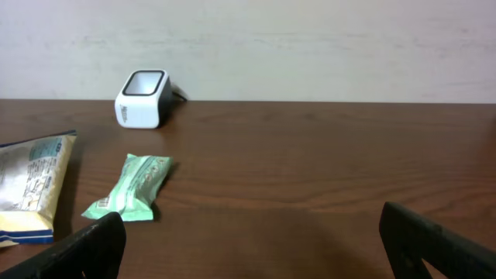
Q: To have a horizontal scan of the image reach the packet at x=33, y=158 only after the pale green pouch, should it begin at the left or right edge?
1) left
2) right
A: 2
Q: If the packet at x=33, y=158 is towed to the right on screen, is it being pulled toward the pale green pouch?
1) no
2) yes
A: 2
